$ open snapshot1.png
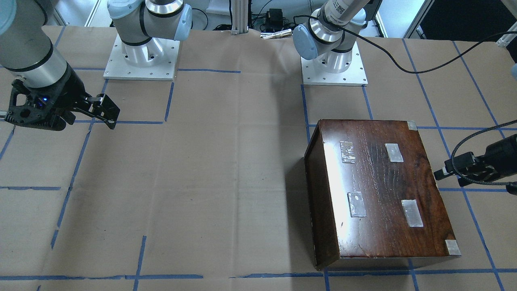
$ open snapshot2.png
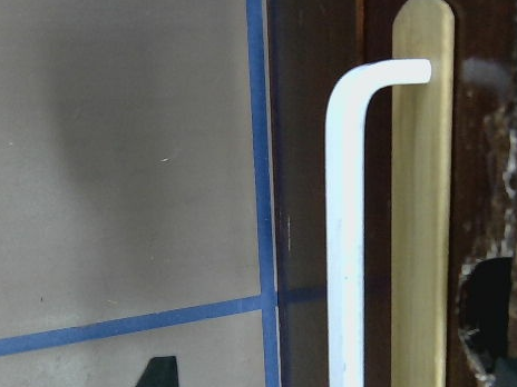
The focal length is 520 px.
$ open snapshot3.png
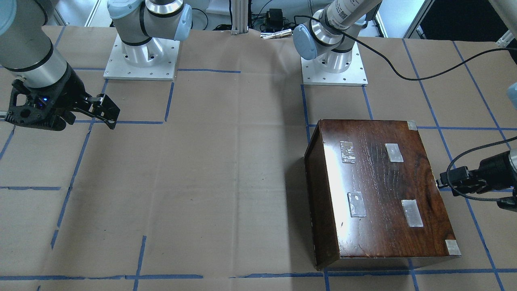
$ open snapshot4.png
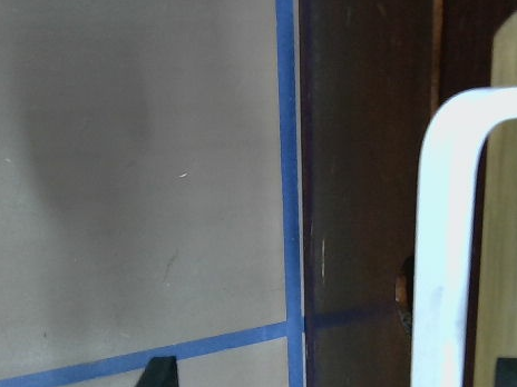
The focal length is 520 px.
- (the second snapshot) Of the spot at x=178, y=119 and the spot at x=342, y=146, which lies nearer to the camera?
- Looks like the spot at x=342, y=146.
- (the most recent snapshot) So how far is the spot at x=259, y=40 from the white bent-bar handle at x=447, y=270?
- 180 mm
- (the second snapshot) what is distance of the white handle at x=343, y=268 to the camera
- It's roughly 162 mm from the lens.
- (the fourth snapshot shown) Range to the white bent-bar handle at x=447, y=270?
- The camera is 126 mm from the white bent-bar handle at x=447, y=270.
